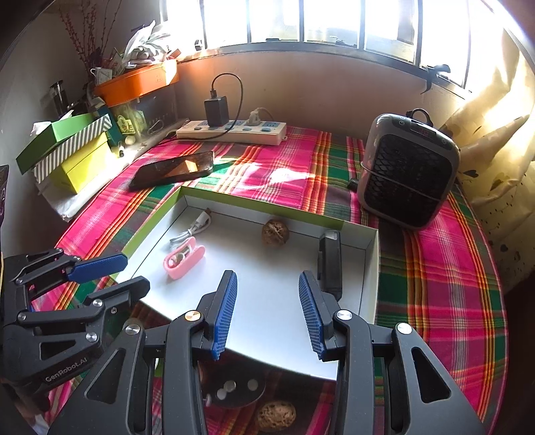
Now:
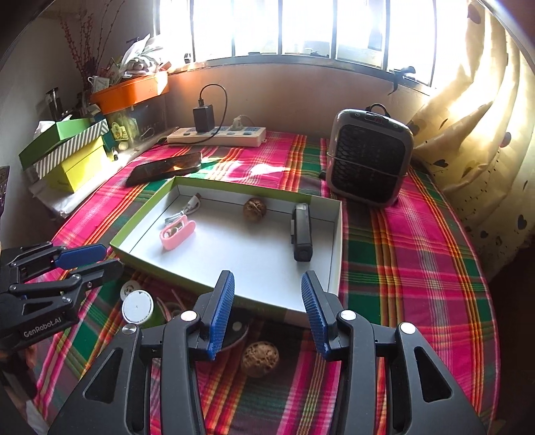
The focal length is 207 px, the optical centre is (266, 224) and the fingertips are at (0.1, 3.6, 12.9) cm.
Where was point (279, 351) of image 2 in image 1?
[296, 410]
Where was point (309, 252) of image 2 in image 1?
[338, 292]
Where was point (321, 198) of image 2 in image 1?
[354, 224]
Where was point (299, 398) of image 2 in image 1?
out of view
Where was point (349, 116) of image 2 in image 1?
[391, 123]
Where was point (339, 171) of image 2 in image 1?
[375, 187]
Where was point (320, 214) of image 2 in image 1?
[350, 240]
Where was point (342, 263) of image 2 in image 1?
[376, 306]
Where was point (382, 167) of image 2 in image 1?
[423, 187]
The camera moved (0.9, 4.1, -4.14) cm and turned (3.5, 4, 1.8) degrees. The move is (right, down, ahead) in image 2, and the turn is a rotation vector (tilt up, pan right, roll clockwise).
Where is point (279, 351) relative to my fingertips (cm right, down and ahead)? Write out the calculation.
In image 1: (296, 410)
Lens distortion: too large to triangulate
Depth ≈ 15.0 cm
Right of the camera ≈ 1.1 cm
Down from the camera ≈ 10.7 cm
Offset = (right, down, depth) − fingertips = (1.1, 10.7, 15.0) − (0.1, 3.6, 12.9) = (1.0, 7.1, 2.1) cm
If I closed now, would that point be between the fingertips? no
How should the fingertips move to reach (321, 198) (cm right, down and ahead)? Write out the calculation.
In image 1: (354, 224)
Lens distortion: small
Corrected for the turn = (354, 224) rotated by (-3.5, -4, -1.8) degrees = (338, 234)
Disparity in y = 234 − 198 = 36 px
Pixels from centre = 234 − 224 = 10 px
Depth = (focal length × move down − pixels from centre × move ahead) ÷ disparity = (207 × 4.1 − 10 × (-4.14)) ÷ 36 = (848.7 − (-41.4)) ÷ 36 = 890.1 ÷ 36 = 24.7 cm
Right of the camera ≈ 6.8 cm
Down from the camera ≈ -3.2 cm
Offset = (right, down, depth) − fingertips = (6.8, -3.2, 24.7) − (0.1, 3.6, 12.9) = (6.7, -6.8, 11.8) cm
If I closed now, would that point be between the fingertips? no
